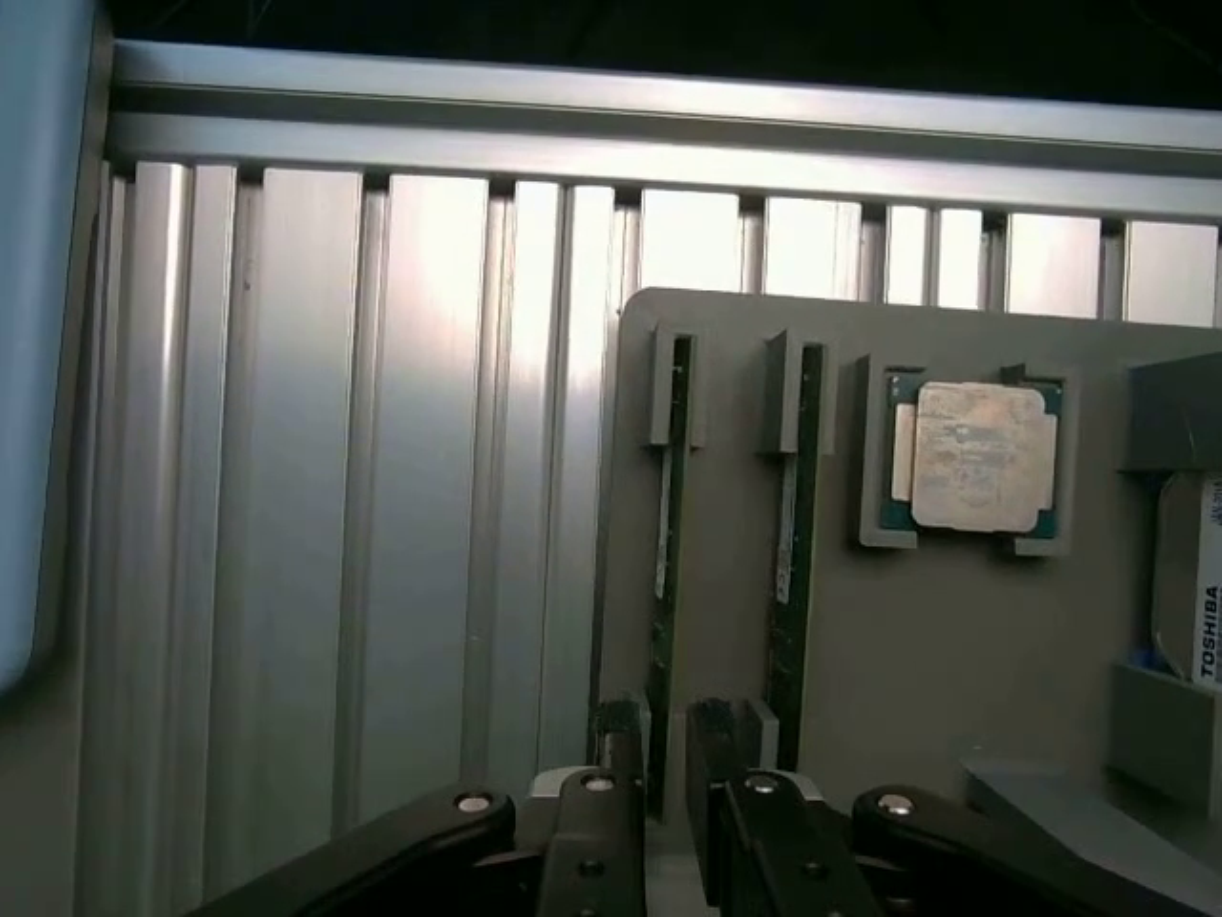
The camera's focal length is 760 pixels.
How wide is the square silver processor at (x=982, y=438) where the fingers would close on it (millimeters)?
43 millimeters
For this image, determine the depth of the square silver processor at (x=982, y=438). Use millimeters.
220 millimeters
